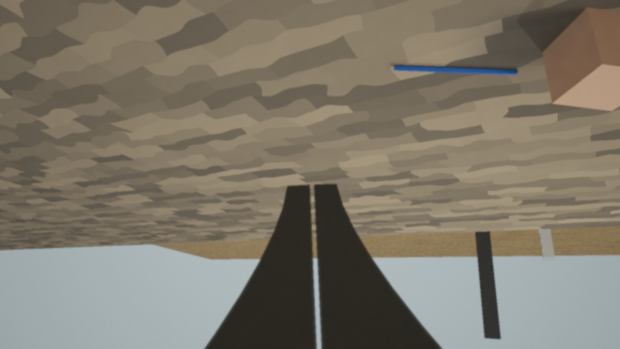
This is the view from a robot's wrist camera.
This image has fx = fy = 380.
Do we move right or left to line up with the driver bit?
Right.
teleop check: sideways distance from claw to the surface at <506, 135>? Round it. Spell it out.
Right: fifteen centimetres.
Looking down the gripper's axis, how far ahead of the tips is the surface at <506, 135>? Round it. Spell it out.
Fifteen centimetres.
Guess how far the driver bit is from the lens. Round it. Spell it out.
Twenty-two centimetres.
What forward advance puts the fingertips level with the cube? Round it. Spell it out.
Eight centimetres.
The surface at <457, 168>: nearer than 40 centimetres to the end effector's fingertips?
Yes.
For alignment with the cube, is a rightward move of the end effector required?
Yes.
